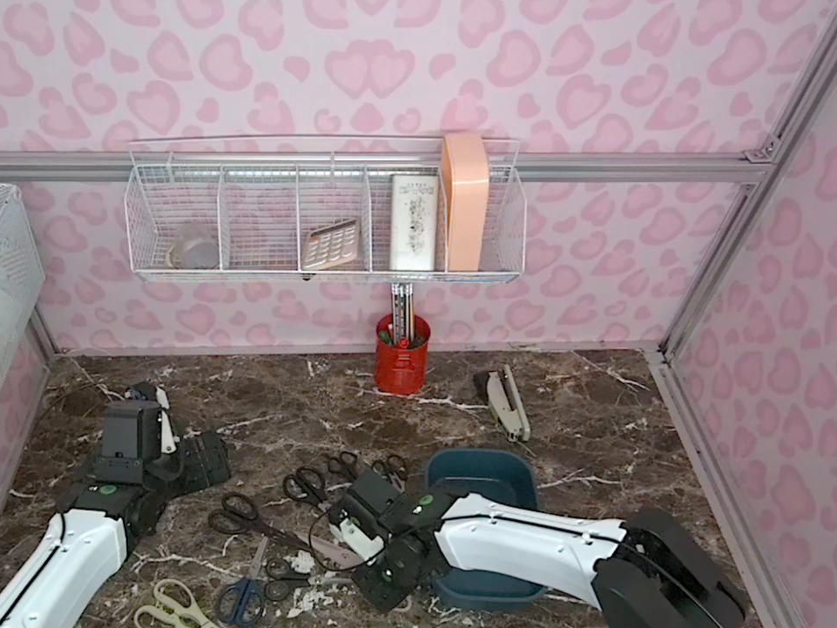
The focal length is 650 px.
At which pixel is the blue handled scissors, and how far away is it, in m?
(242, 604), 0.911 m
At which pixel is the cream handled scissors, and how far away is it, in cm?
(177, 616), 90.2 cm
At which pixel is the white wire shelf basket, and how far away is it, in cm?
(388, 208), 95.5 cm
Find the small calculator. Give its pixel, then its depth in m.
(338, 245), 0.952 m
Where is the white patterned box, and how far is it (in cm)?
(414, 199), 94.0 cm
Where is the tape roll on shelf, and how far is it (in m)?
(193, 251), 0.944 m
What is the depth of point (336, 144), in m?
0.971
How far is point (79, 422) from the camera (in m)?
1.138
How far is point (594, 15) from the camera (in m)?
0.841
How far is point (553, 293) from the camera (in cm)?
118.3
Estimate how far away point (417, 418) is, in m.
1.134
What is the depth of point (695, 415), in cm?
118.7
